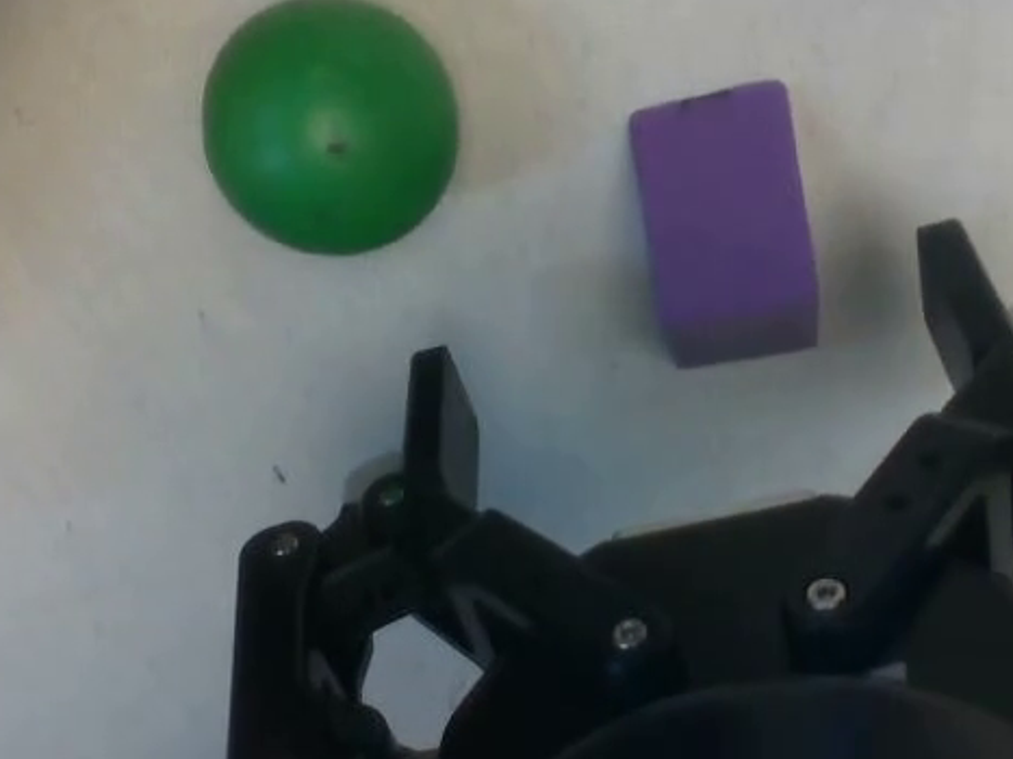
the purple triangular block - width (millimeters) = 28
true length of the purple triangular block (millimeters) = 52
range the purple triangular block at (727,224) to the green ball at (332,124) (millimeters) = 73
